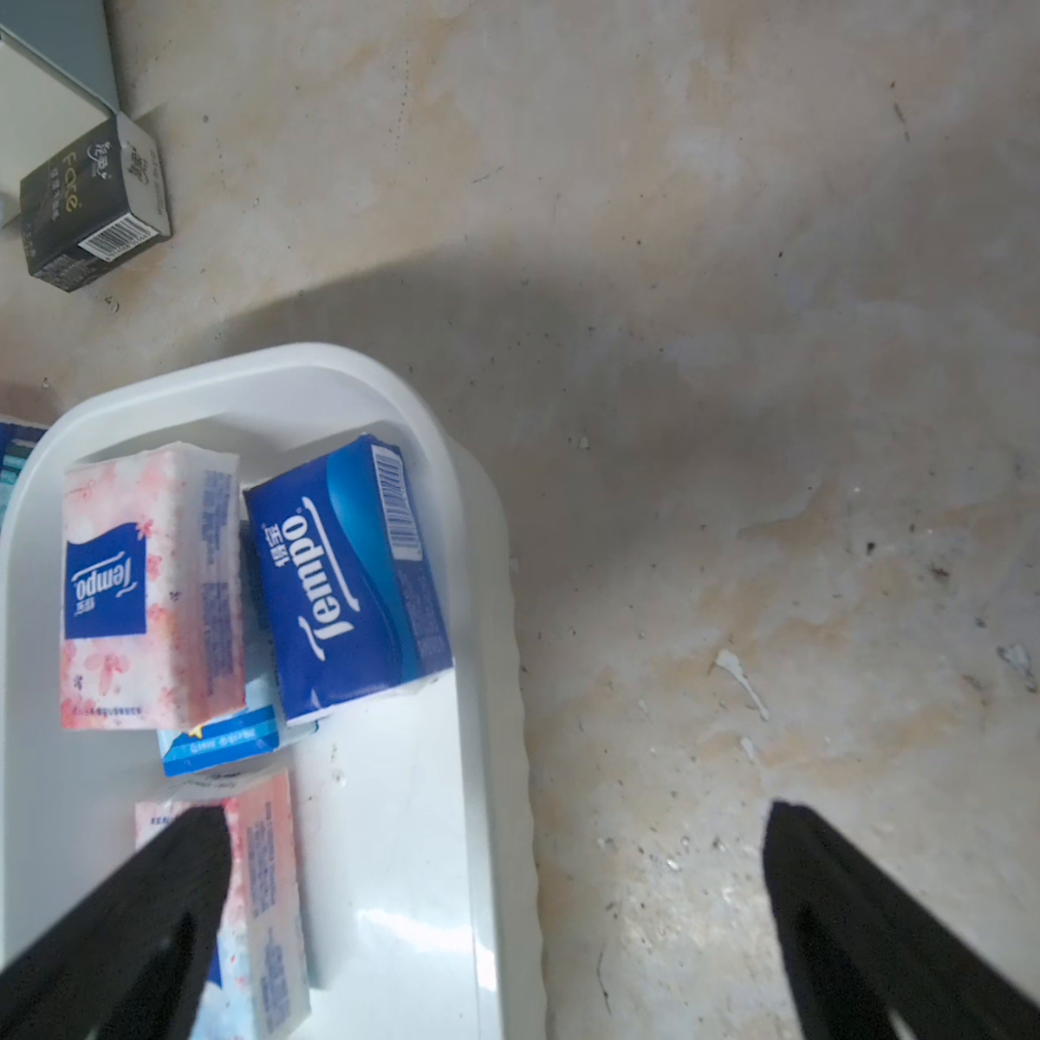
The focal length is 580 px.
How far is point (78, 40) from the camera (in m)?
0.252
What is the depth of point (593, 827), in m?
0.178
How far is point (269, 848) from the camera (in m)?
0.197
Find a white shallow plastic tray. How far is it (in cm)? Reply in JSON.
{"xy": [410, 774], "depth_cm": 19.9}
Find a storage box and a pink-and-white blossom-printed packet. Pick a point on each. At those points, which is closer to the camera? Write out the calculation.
Storage box: pixel (92, 200), depth ≈ 24.5 cm
Pink-and-white blossom-printed packet: pixel (150, 510), depth ≈ 16.4 cm
Compare the depths: 16.4 < 24.5
Closer: pink-and-white blossom-printed packet
